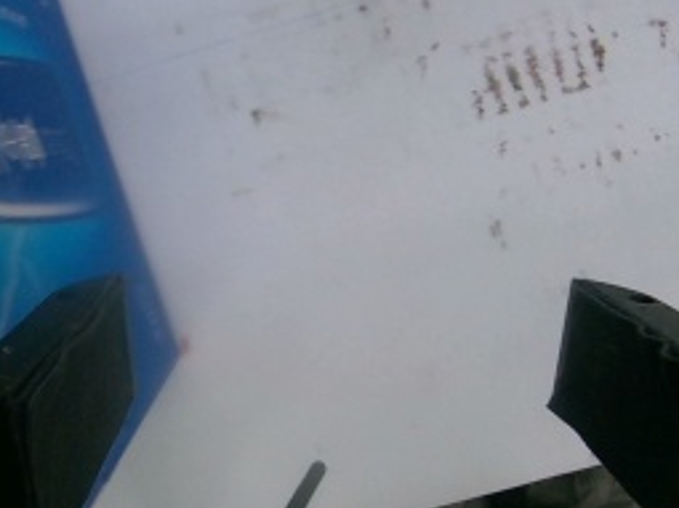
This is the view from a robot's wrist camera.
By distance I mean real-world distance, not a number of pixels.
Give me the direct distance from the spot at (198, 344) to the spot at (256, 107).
5.3 inches
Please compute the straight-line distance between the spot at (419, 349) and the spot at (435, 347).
0.4 inches
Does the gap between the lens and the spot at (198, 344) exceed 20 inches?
no
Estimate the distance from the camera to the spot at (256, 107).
11.8 inches
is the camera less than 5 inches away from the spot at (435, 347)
no
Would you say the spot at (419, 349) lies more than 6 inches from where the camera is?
yes
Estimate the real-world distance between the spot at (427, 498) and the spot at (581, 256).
6.8 inches
